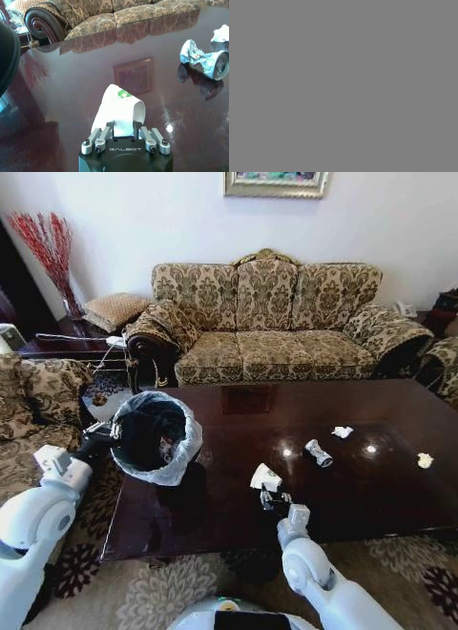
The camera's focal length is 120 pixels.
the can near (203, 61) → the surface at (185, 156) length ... 22.0 cm.
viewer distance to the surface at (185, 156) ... 19.8 cm.
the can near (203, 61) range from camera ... 31.5 cm.
